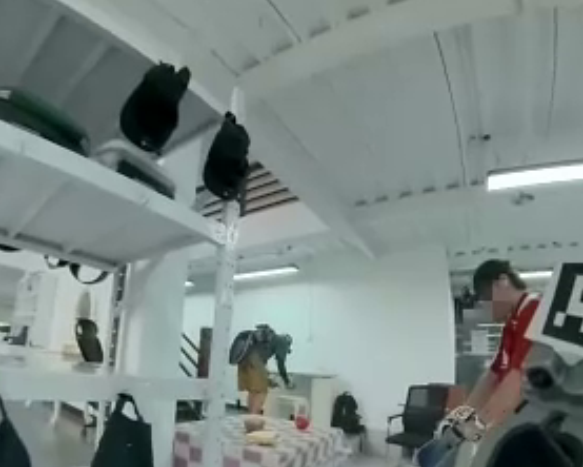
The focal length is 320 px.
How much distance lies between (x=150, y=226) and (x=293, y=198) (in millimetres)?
3563

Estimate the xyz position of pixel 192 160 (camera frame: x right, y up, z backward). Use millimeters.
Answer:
(-400, 317, -1326)

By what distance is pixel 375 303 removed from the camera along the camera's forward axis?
4.44 meters

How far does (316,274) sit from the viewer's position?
16.335 feet

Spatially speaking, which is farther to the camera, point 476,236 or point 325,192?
point 476,236

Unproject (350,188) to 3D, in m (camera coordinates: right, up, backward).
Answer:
(0.619, 0.479, -3.539)

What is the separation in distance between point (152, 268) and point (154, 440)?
0.68m

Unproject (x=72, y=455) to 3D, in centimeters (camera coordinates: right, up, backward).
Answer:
(-170.3, -173.2, -171.7)

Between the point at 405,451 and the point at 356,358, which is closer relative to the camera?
the point at 405,451

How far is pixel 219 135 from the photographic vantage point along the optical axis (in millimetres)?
941

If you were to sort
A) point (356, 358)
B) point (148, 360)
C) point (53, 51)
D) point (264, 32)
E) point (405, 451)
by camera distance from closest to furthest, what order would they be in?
point (53, 51)
point (148, 360)
point (264, 32)
point (405, 451)
point (356, 358)

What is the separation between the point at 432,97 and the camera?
7.622 feet

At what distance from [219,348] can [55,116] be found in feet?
2.46

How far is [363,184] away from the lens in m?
3.45

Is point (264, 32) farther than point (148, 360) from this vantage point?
Yes

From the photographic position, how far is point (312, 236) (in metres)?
4.14

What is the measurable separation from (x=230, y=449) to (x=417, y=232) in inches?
150.83

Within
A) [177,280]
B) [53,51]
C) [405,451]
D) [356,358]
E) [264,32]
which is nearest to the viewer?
[53,51]

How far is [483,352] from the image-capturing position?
444.5cm

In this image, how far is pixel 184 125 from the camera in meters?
1.08

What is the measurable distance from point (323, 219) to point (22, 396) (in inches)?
133.06

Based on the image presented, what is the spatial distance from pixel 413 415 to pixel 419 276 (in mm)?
1843

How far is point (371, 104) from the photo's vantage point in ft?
7.98
